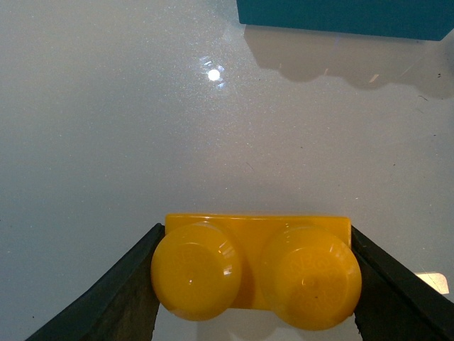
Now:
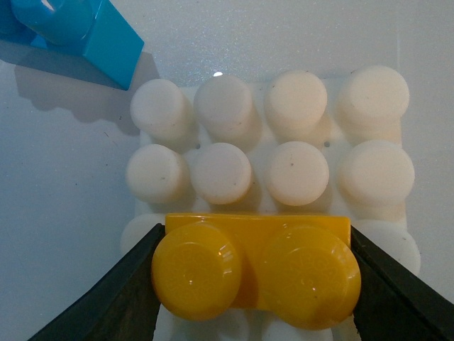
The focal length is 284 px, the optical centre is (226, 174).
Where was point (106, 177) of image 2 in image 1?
[430, 153]
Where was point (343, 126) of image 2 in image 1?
out of view
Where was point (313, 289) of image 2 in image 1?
moved
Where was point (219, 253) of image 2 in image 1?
moved
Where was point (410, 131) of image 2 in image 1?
out of view
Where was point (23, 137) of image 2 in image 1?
[286, 115]
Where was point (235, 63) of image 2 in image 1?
out of view
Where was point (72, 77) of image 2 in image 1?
[352, 33]
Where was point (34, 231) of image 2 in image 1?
hidden
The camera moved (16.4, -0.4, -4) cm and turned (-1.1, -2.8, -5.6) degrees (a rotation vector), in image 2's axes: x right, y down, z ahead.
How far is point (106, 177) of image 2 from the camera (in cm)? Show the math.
Same point in image 1: (430, 153)
Lens distortion: small
With the camera's turn undone = (430, 153) rotated by (1.1, 2.8, 5.6) degrees = (453, 168)
Parallax in x = 453 - 106 = 347 px
Pixels from centre = 453 - 226 = 227 px
Depth = (focal length × move right - pixels from centre × move ahead) / parallax = (284 × 16.4 - 227 × (-4)) / 347 = (4657.6 - (-908)) / 347 = 5565.6 / 347 = 16.0 cm
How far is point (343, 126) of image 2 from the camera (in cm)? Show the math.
Same point in image 1: out of view, so can't triangulate
Estimated depth ≈ 12.1 cm
